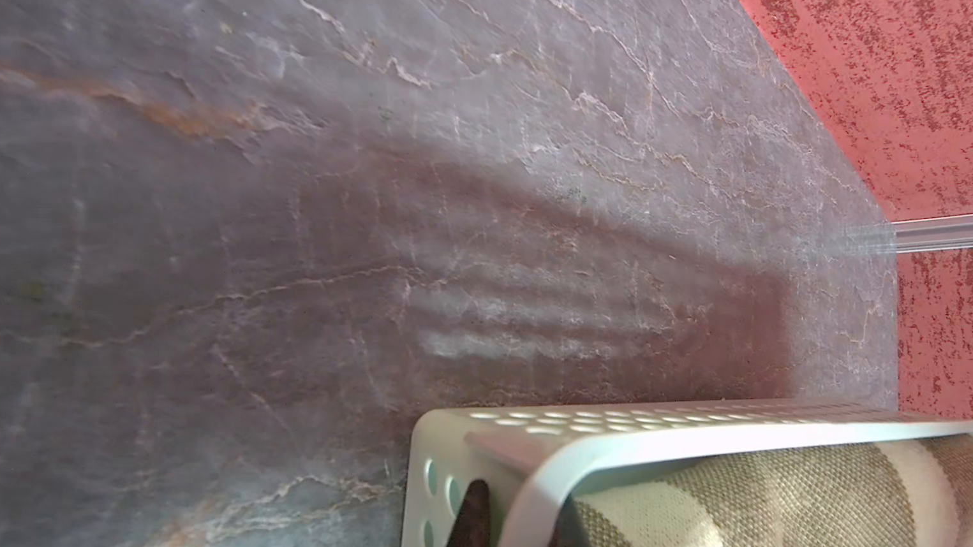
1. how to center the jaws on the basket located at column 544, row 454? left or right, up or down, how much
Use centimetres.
0.5 centimeters to the right and 1.7 centimeters up, roughly.
